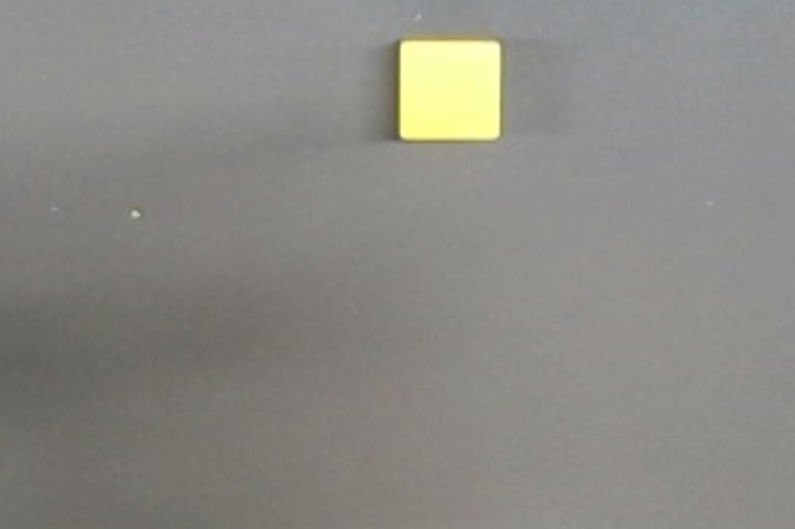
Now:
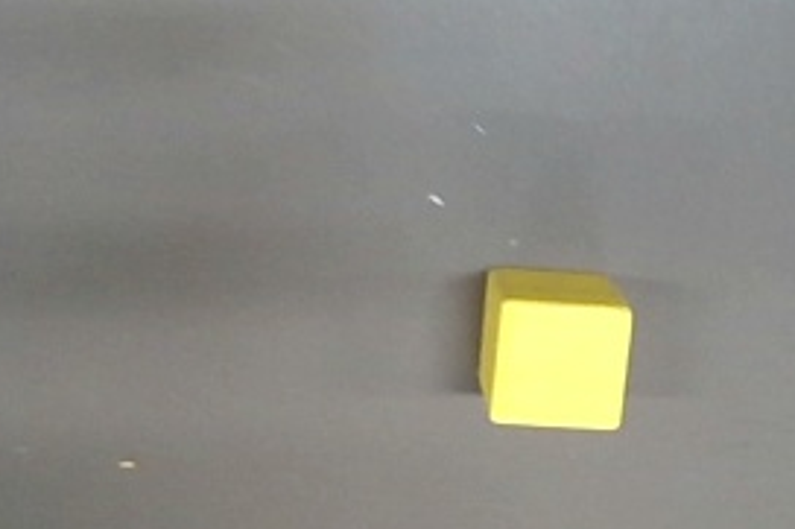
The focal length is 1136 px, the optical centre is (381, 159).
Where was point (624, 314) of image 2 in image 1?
[494, 46]
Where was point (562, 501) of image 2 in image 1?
[475, 226]
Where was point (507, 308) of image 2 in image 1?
[405, 49]
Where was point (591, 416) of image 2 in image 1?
[477, 129]
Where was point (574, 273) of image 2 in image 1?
[467, 39]
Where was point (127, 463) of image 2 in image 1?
[135, 215]
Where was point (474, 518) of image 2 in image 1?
[407, 245]
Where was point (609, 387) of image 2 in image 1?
[487, 103]
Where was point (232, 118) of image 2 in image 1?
out of view
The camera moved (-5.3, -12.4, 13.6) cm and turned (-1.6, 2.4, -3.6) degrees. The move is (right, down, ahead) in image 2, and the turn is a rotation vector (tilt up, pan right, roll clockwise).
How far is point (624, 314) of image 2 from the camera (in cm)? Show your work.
In image 1: (494, 46)
Lens distortion: small
Corrected for the turn = (494, 46) rotated by (1.6, -2.4, 3.6) degrees = (454, 20)
Disparity in y = 20 - 314 = -294 px
Pixels from centre = 20 - 159 = -139 px
Depth = (focal length × move down - pixels from centre × move ahead) / disparity = (1136 × (-12.4) - (-139) × 13.6) / (-294) = (-14086.4 - (-1890.4)) / (-294) = -12196 / (-294) = 41.5 cm
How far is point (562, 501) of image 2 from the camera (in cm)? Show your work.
In image 1: (475, 226)
Lens distortion: small
Corrected for the turn = (475, 226) rotated by (1.6, -2.4, 3.6) degrees = (424, 198)
Disparity in y = 198 - 501 = -303 px
Pixels from centre = 198 - 159 = 39 px
Depth = (focal length × move down - pixels from centre × move ahead) / disparity = (1136 × (-12.4) - 39 × 13.6) / (-303) = (-14086.4 - 530.4) / (-303) = -14616.8 / (-303) = 48.2 cm
